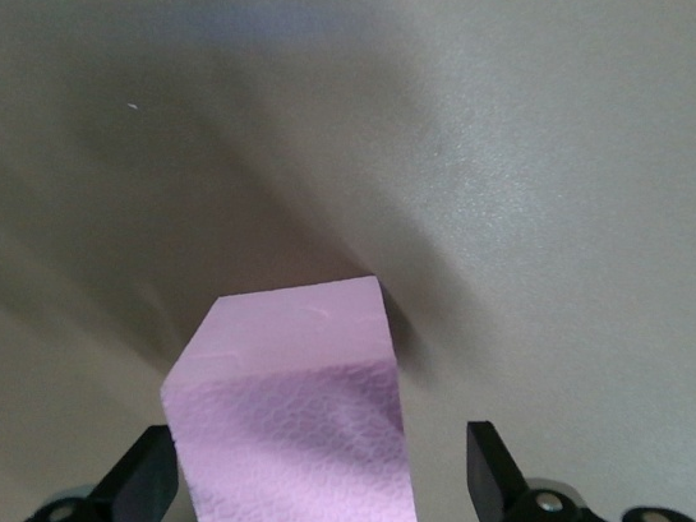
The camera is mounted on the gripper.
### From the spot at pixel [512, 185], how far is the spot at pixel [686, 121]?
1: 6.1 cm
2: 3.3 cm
1

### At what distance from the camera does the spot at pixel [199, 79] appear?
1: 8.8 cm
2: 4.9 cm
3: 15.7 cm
3

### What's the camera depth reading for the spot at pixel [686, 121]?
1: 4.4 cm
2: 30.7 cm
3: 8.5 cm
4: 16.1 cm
4

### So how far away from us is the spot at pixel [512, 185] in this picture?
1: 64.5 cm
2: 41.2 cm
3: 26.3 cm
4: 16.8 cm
4

